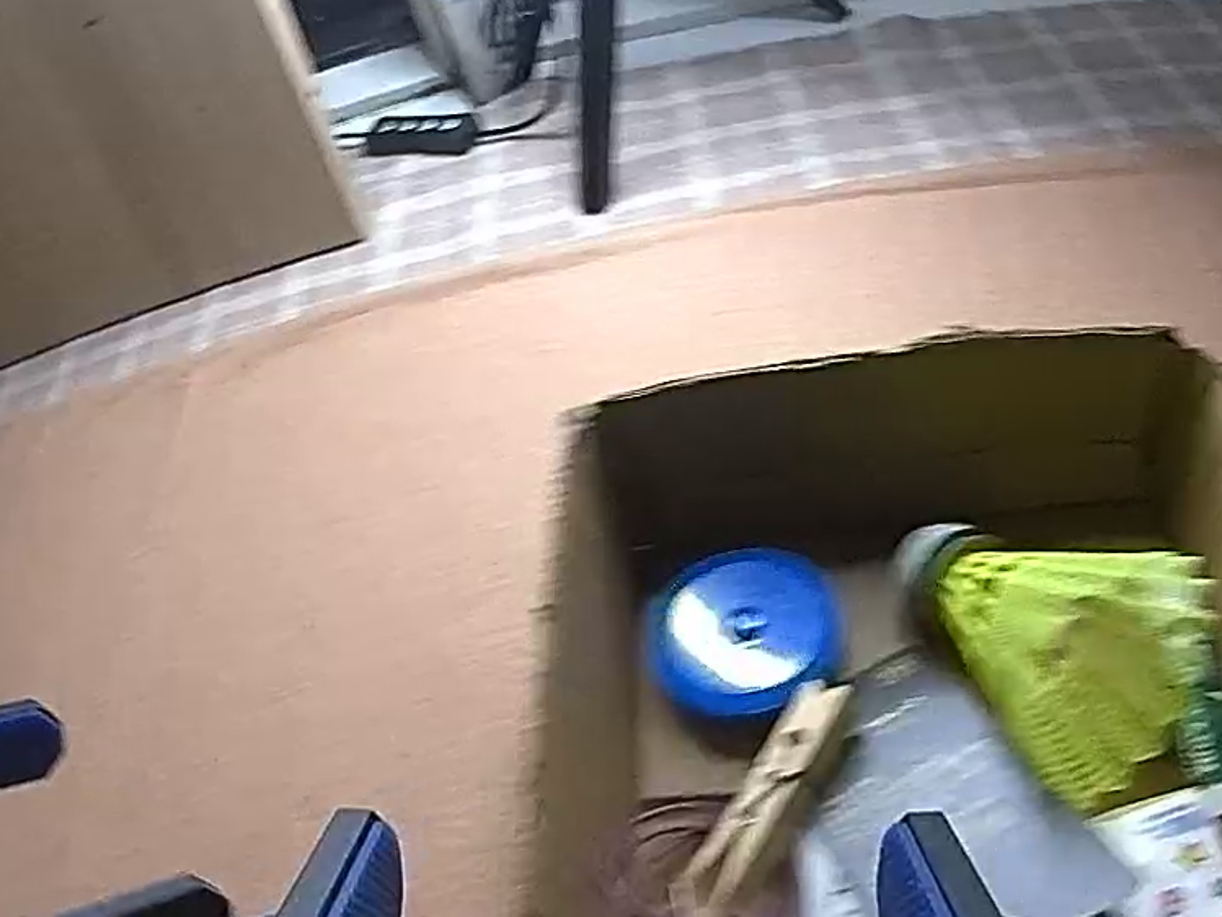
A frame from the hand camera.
Would a finger opening of 9 centimeters be too small for the blue lid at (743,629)? Answer in JSON.
Answer: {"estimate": false}
Direction check: does moving the yellow shuttlecock to the wooden clothespin mean going left or right in the image? Answer in JSON.
Answer: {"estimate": "left"}
To end up at the yellow shuttlecock, should the blue lid be nudged left or right? Answer in JSON.
Answer: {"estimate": "right"}
To get to the yellow shuttlecock, what vertical direction in the photo does the wooden clothespin need to move in? Answer in JSON.
Answer: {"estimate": "up"}
